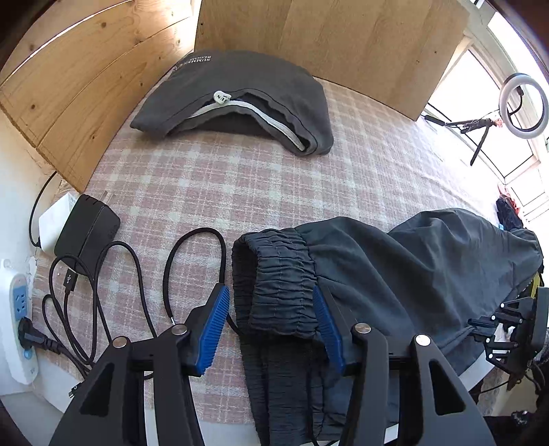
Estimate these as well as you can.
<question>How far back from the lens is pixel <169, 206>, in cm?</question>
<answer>~19.5cm.</answer>
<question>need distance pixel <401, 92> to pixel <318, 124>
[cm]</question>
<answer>~32.5cm.</answer>
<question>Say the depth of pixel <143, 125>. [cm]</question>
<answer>~19.5cm.</answer>
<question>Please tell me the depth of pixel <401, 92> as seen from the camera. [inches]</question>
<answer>~13.5in.</answer>
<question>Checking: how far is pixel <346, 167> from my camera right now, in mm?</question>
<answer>~262mm.</answer>
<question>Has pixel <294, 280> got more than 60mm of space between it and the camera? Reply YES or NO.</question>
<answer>YES.</answer>
